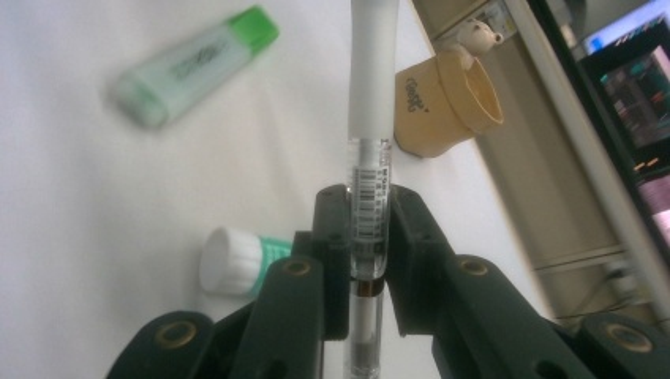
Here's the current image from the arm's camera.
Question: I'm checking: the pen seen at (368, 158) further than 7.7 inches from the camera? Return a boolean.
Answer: False

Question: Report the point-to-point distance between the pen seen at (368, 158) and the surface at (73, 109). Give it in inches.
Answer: 4.7

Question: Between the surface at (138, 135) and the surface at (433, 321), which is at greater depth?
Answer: surface at (138, 135)

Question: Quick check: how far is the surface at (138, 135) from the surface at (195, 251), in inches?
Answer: 2.2

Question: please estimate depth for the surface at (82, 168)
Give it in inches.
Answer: 4.9

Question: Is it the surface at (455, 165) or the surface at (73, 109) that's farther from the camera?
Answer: surface at (455, 165)

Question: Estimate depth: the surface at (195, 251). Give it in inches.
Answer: 5.7

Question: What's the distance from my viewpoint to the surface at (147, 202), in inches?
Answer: 5.4

